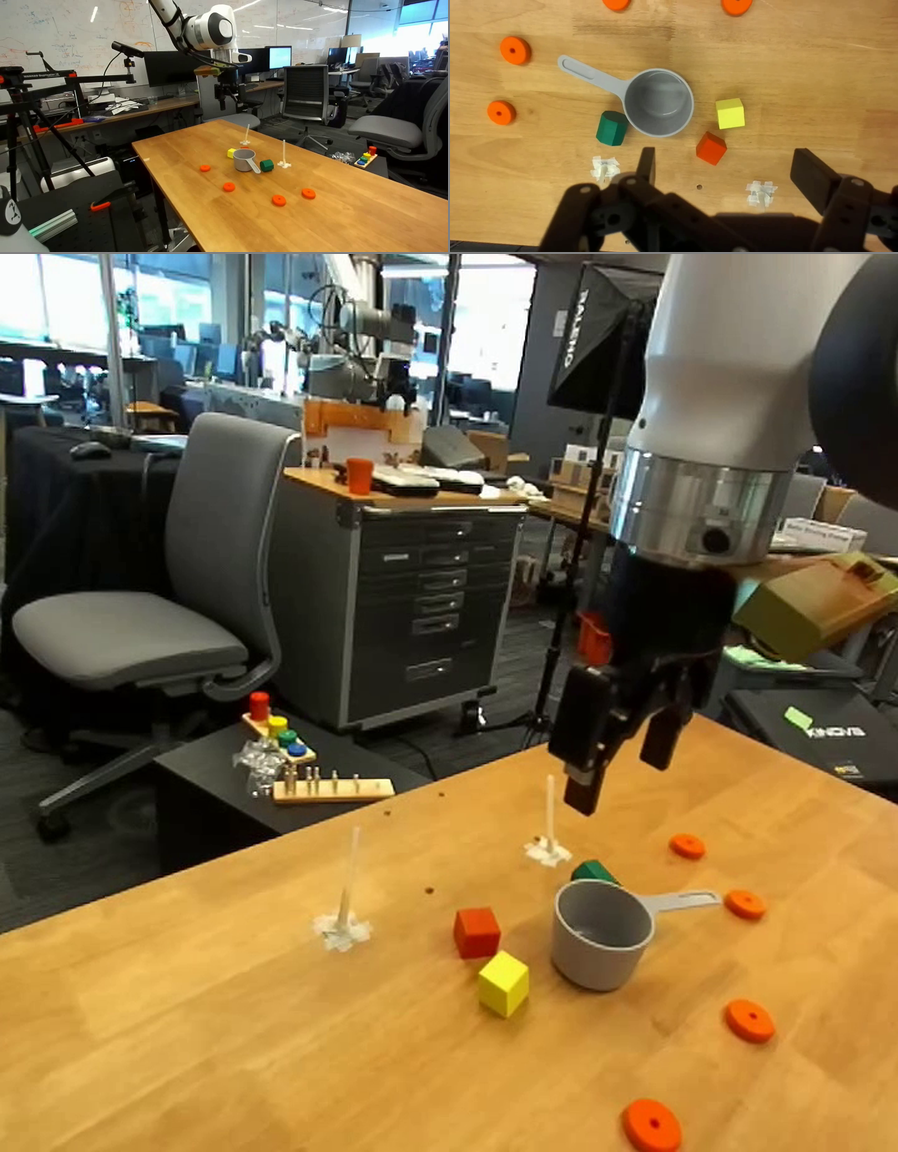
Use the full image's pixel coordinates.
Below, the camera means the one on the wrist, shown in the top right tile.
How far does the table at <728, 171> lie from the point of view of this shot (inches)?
15.9 inches.
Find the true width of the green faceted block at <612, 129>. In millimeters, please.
38 millimeters.
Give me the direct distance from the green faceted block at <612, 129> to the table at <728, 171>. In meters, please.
0.190 meters.
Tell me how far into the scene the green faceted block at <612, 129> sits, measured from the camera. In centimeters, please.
34.6 centimeters.
